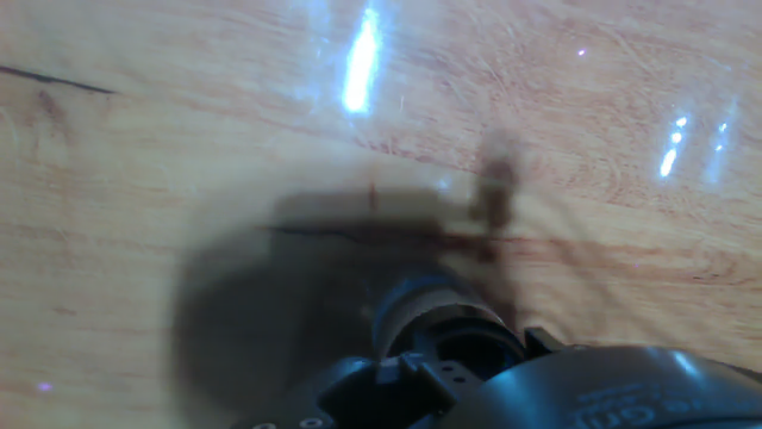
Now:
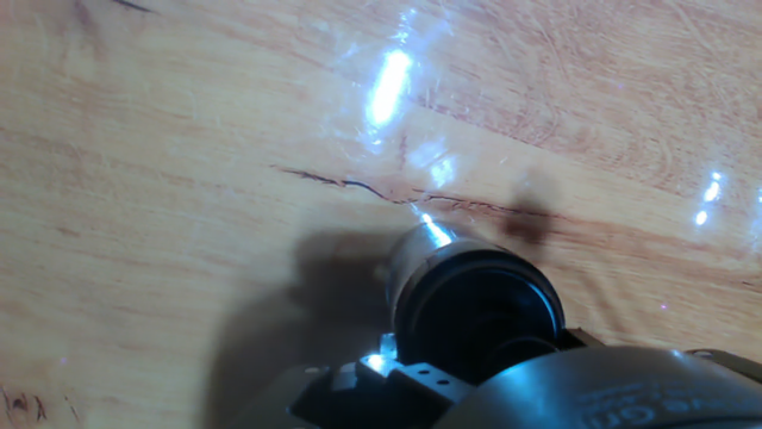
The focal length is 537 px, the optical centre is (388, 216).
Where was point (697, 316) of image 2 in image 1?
[655, 312]
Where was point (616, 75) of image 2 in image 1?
[562, 104]
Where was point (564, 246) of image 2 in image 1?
[529, 264]
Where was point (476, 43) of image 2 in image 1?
[430, 89]
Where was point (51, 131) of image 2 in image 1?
[34, 219]
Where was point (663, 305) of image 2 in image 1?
[622, 306]
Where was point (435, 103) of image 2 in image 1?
[397, 148]
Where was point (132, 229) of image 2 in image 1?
[126, 300]
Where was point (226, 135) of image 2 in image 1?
[204, 202]
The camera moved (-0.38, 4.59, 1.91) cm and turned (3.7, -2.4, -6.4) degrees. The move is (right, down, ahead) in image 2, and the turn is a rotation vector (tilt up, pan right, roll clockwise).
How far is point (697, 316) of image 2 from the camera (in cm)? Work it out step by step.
Same point in image 1: (655, 312)
Lens distortion: small
Corrected for the turn = (655, 312) rotated by (-3.7, 2.4, 6.4) degrees = (673, 382)
Shift in y = 382 − 316 = 66 px
Pixels from centre = 382 − 216 = 166 px
Depth = (focal length × move down − pixels from centre × move ahead) / shift = (537 × 4.59 − 166 × 1.91) / 66 = (2464.83 − 317.06) / 66 = 2147.77 / 66 = 32.5 cm
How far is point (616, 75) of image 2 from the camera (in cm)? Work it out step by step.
Same point in image 1: (562, 104)
Lens distortion: small
Corrected for the turn = (562, 104) rotated by (-3.7, 2.4, 6.4) degrees = (595, 160)
Shift in y = 160 − 75 = 85 px
Pixels from centre = 160 − 216 = -56 px
Depth = (focal length × move down − pixels from centre × move ahead) / shift = (537 × 4.59 − (-56) × 1.91) / 85 = (2464.83 − (-106.96)) / 85 = 2571.79 / 85 = 30.3 cm
